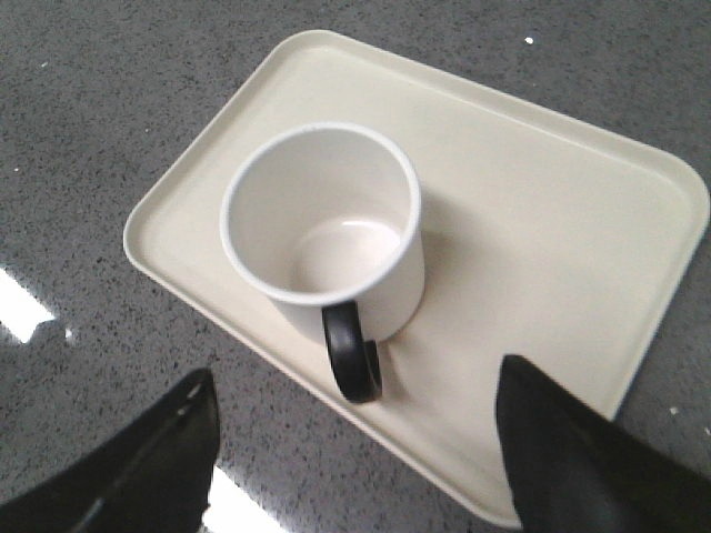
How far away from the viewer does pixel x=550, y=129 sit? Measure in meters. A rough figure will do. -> 0.35 meters
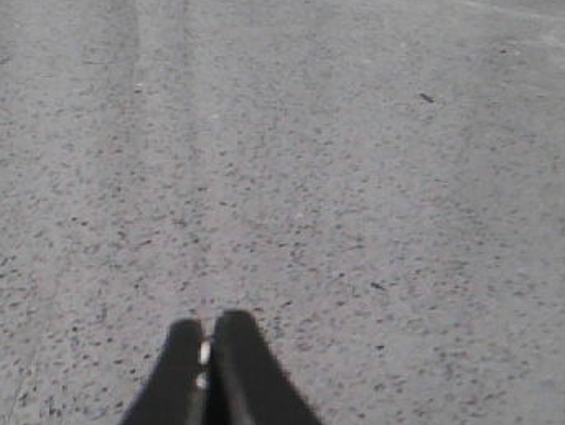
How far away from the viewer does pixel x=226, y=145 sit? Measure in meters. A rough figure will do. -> 0.40 meters
